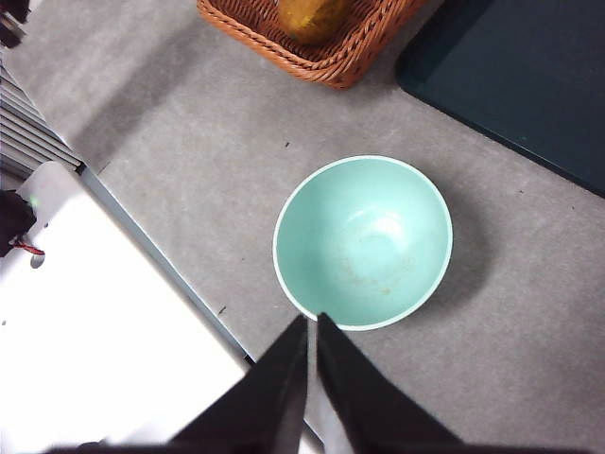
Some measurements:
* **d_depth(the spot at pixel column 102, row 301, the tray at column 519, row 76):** 6.5 cm
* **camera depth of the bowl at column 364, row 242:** 33.4 cm
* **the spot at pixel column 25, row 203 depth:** 46.3 cm
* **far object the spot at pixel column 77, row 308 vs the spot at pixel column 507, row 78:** The spot at pixel column 77, row 308
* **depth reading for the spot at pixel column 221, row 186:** 40.0 cm
